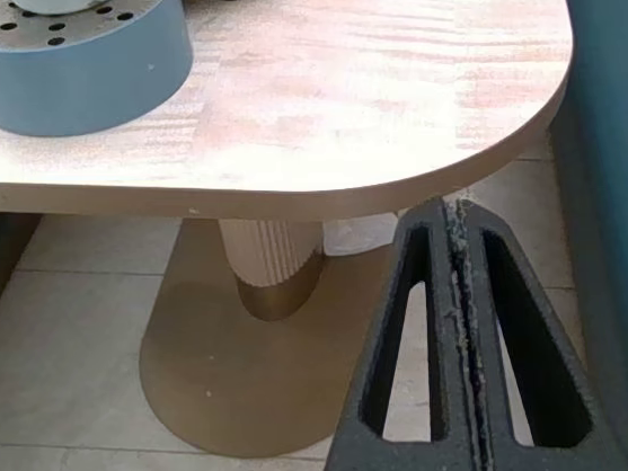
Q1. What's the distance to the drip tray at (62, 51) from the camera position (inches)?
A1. 13.8 inches

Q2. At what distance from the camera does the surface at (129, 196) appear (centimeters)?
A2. 35.8 centimeters

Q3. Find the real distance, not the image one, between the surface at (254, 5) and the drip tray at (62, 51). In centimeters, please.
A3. 14.2 centimeters

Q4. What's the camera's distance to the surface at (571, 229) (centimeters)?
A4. 95.2 centimeters

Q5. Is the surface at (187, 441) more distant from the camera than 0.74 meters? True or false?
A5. True

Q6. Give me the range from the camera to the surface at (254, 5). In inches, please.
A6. 17.9 inches

